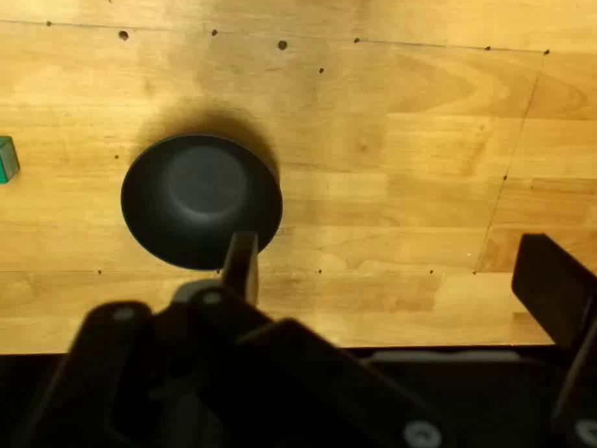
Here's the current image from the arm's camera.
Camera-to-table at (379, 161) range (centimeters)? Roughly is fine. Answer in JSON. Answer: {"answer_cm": 52}
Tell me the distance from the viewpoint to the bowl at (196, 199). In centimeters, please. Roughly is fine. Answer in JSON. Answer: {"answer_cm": 52}
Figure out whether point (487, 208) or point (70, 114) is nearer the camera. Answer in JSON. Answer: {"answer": "point (70, 114)"}
